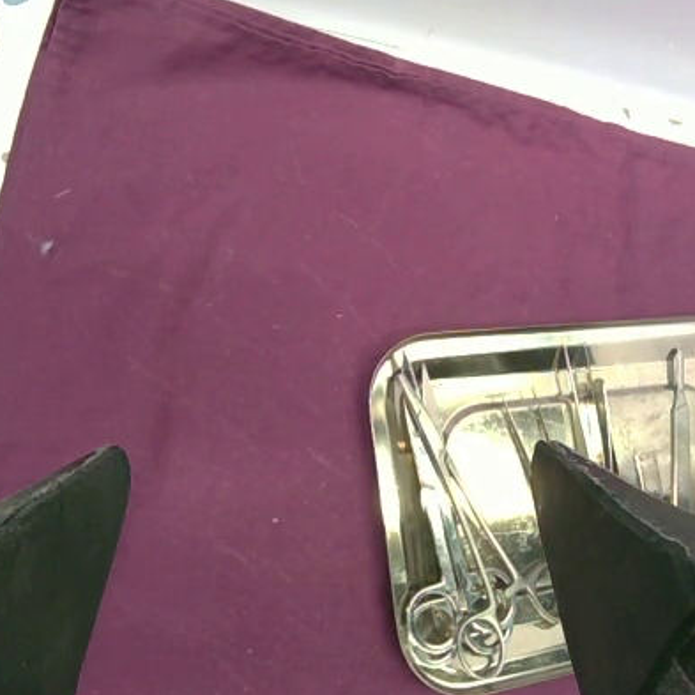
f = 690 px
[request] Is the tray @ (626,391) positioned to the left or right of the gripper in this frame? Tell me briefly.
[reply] Looks like right.
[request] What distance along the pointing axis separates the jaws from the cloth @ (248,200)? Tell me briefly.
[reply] About 19.5cm, forward only.
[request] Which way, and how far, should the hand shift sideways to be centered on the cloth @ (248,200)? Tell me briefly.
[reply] About 4.9cm to the left, I think.
